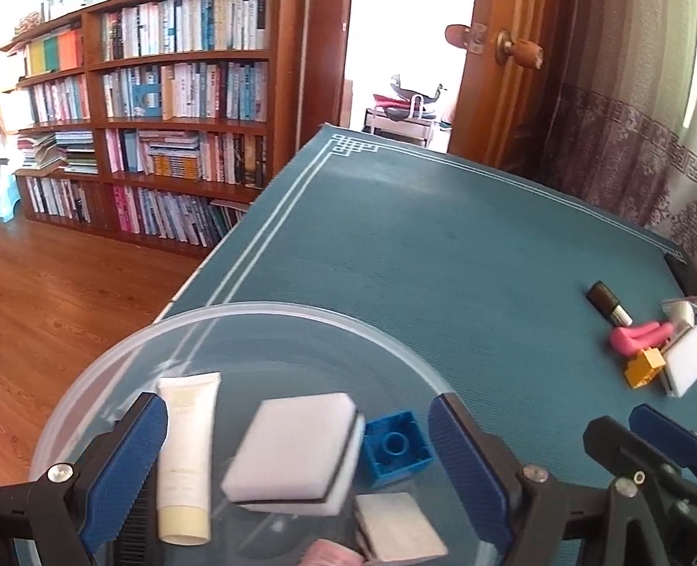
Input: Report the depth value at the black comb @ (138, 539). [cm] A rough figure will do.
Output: Depth: 11 cm.
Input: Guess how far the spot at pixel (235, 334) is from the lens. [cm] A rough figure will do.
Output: It's 21 cm away.
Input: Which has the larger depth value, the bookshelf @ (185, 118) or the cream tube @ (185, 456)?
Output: The bookshelf is farther.
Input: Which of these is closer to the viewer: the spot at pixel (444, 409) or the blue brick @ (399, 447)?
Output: It's the spot at pixel (444, 409).
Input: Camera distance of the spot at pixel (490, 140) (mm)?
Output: 656 mm.
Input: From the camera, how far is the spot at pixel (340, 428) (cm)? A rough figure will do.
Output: About 15 cm from the camera.
